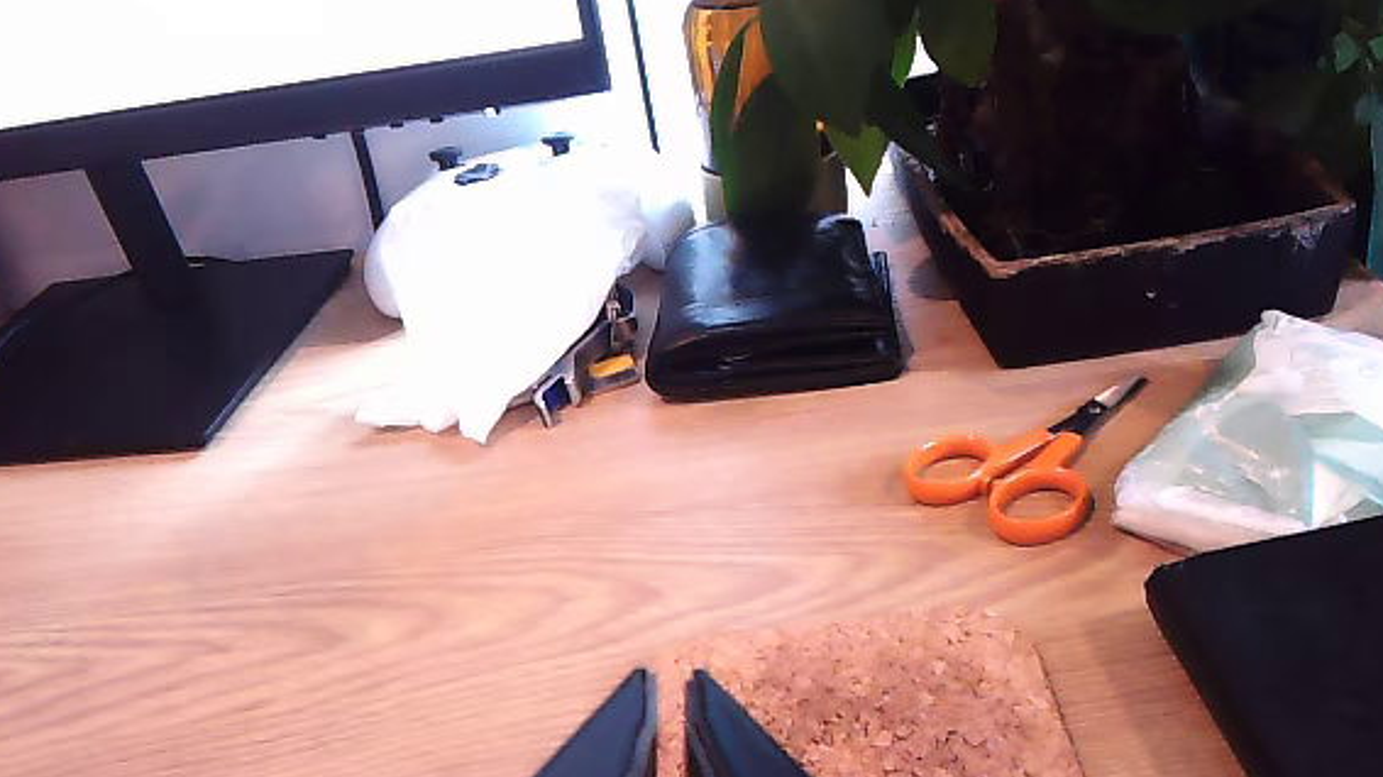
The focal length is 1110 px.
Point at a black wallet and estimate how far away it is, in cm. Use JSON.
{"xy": [773, 306], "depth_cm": 41.3}
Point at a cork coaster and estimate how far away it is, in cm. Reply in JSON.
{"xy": [919, 714], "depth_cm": 27.3}
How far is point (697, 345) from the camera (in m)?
0.410
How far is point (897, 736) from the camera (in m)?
0.268
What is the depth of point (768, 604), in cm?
31.8
